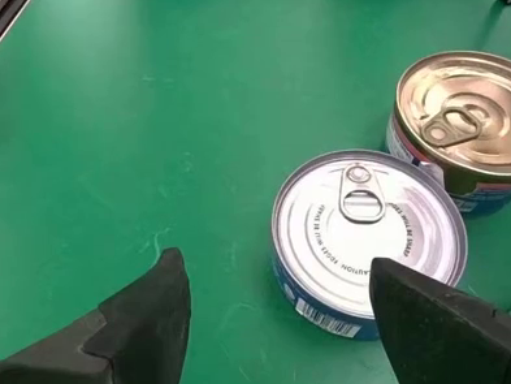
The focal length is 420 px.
After a pan to centre the tin @ (483, 119) that stops halfway, on which side of centre does the tin @ (483, 119) remain, right or left?
(A) right
(B) left
A
If the tin @ (483, 119) slid sideways at a constant speed, which way, left or right, would get it out of the photo later?
(A) left
(B) right
A
